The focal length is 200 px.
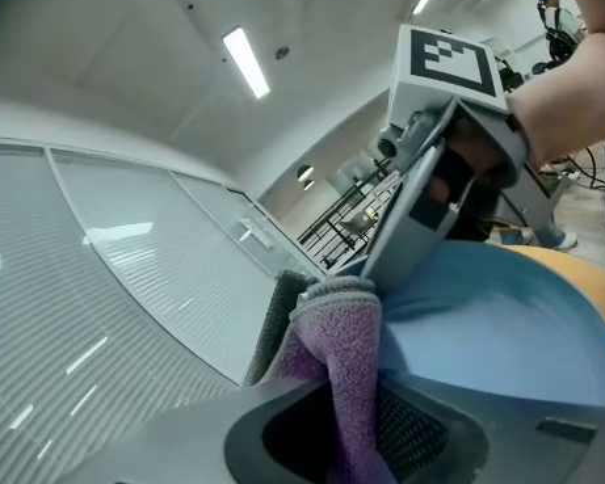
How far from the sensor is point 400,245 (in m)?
0.103

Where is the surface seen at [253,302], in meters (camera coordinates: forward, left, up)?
(1.271, 0.325, -0.384)

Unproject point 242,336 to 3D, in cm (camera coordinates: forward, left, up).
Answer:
(93.3, 31.8, -45.9)

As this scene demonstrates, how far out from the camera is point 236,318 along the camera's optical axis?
1023 millimetres

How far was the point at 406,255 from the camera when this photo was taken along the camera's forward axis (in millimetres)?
103

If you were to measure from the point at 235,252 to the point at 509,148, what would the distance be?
1.701 metres

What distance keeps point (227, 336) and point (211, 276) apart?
0.408 m

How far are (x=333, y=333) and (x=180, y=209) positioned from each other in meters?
1.671

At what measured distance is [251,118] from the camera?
3579 mm

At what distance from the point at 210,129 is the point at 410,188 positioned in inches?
152.09

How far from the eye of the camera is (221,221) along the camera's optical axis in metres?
1.906

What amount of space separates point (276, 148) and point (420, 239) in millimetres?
4063

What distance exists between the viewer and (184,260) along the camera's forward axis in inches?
41.76

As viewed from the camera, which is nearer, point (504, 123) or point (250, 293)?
point (504, 123)

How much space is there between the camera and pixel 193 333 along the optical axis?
74.1 centimetres

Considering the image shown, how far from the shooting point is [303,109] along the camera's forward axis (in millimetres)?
3540

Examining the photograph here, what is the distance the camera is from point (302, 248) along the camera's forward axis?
3.986 meters

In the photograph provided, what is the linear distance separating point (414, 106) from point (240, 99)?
151.17 inches

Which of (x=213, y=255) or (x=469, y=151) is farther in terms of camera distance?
(x=213, y=255)

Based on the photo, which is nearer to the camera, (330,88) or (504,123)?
(504,123)

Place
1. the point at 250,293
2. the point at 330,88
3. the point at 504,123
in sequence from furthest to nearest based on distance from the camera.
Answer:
the point at 330,88 → the point at 250,293 → the point at 504,123

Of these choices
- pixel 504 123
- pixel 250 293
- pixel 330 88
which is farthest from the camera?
pixel 330 88

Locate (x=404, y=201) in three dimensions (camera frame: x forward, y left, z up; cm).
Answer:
(9.8, -5.4, 2.4)
